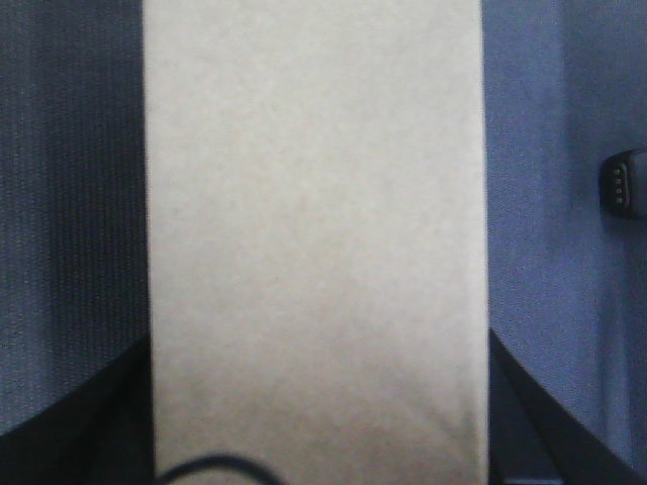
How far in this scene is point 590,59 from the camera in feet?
1.083

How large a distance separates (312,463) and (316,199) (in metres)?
0.039

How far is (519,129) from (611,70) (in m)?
0.097

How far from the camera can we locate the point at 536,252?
0.998ft

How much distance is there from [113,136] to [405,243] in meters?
0.175

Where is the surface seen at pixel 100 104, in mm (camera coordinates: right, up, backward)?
(-90, 50, -214)

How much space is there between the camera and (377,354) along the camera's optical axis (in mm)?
75

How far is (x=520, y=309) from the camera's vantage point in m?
0.298

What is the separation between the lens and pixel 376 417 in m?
0.073

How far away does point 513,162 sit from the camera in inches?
11.75

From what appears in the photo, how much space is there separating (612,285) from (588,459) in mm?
312

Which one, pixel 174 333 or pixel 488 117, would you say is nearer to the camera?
pixel 174 333

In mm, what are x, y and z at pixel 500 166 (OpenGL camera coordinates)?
(110, 32, -294)

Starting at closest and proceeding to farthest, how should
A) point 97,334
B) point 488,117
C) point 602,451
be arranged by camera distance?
1. point 602,451
2. point 97,334
3. point 488,117

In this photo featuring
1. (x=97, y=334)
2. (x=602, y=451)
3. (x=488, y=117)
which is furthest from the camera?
(x=488, y=117)

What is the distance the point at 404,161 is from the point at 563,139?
0.927 ft

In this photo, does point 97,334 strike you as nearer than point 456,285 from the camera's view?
No

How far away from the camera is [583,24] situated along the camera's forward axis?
32.9 cm

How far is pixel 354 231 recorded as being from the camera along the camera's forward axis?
7.7cm

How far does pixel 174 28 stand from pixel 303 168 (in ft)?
0.098

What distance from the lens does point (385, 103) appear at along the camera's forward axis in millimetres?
78

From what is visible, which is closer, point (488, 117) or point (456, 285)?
point (456, 285)

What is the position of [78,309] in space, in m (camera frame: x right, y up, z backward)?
(-0.097, -0.037, -0.207)
